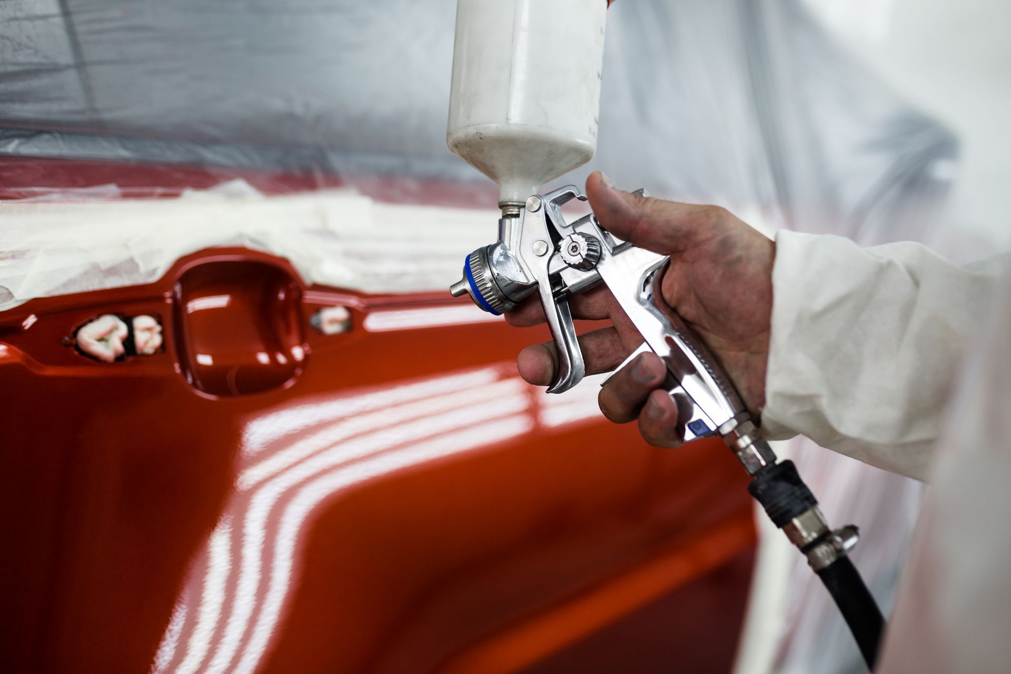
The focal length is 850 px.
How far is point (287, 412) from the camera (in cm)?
43.4
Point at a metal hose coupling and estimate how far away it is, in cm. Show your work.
Pixel: (801, 515)
Edge pixels: (760, 470), (839, 558)
Size in the image = sqrt((839 - 760)^2 + (558 - 470)^2) = 118 px
Physical size: about 5.1 cm
Depth = focal length * physical size / size in the image = 850 * 5.1 / 118 = 36.7 cm
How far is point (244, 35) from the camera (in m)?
0.454
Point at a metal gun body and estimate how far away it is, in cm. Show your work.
Pixel: (631, 285)
Edge pixels: (501, 224), (764, 461)
Size in the image = sqrt((764 - 501)^2 + (461 - 224)^2) = 354 px
Physical size: about 17.5 cm
Depth = focal length * physical size / size in the image = 850 * 17.5 / 354 = 42.0 cm
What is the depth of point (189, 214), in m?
0.425
